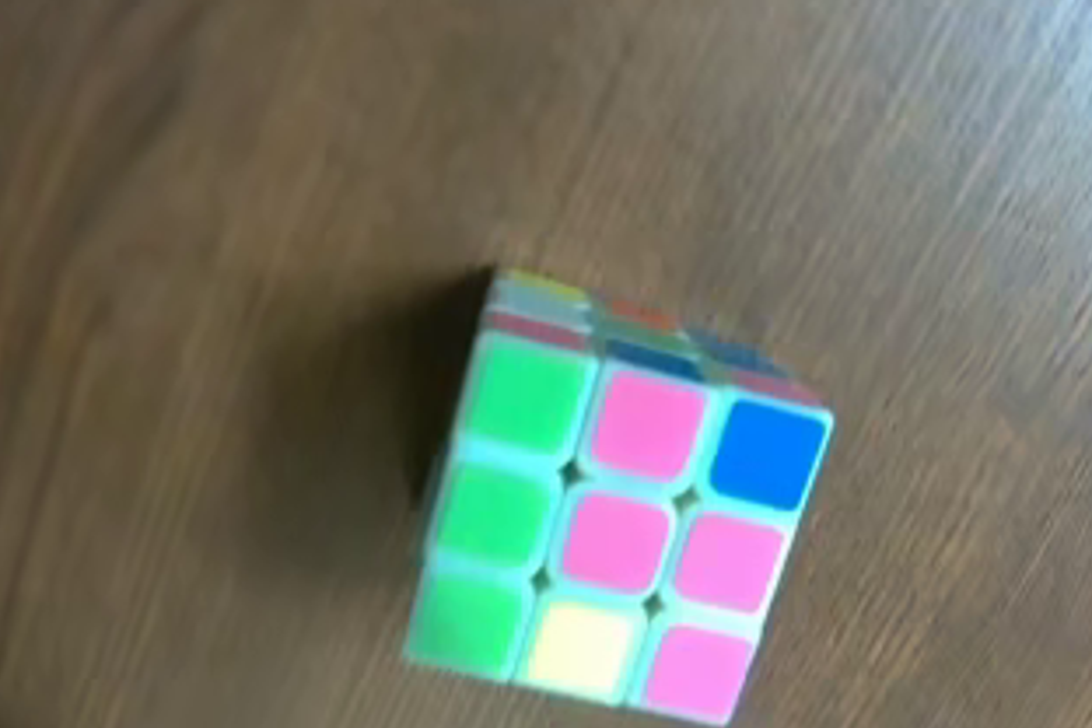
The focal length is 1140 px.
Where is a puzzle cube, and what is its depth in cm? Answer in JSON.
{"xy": [638, 442], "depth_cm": 17.4}
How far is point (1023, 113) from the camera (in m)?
0.219
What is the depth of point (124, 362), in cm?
22.5
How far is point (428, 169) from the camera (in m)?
0.218
